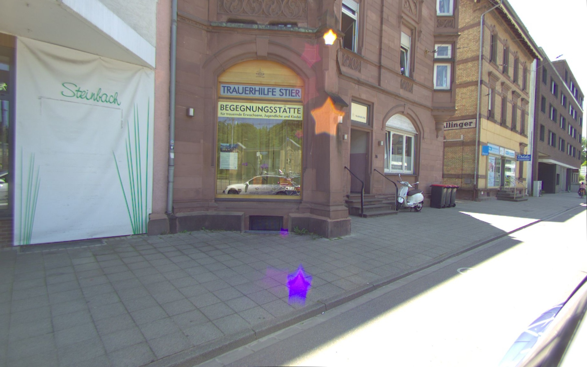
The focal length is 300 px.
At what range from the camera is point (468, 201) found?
1856cm

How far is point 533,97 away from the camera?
2839cm

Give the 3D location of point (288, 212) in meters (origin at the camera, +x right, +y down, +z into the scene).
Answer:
(-0.02, 0.73, 7.12)

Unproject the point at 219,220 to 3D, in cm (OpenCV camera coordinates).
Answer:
(-159, 87, 685)

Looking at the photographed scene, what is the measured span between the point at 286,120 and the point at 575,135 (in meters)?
58.6

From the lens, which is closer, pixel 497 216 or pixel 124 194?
pixel 124 194

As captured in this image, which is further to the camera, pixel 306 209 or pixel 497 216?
pixel 497 216

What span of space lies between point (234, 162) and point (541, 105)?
1405 inches

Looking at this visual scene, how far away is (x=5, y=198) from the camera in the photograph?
4.97 m

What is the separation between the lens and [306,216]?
7063 mm

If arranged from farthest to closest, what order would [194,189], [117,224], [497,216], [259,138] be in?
[497,216], [259,138], [194,189], [117,224]

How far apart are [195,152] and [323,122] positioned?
118 inches

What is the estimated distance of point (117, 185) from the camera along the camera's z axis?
586cm

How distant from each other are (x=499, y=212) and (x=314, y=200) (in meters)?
10.3

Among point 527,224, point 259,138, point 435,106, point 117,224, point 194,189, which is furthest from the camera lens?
point 435,106

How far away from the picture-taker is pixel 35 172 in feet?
16.6

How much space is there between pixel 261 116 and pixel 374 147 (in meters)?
5.62

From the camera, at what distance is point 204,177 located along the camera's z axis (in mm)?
7026

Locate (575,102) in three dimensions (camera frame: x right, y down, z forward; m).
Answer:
(43.31, -11.26, 46.01)

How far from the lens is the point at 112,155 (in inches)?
228

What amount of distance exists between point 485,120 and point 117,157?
70.5 feet

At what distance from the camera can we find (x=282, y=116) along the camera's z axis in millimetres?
7456

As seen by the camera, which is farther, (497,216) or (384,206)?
(497,216)
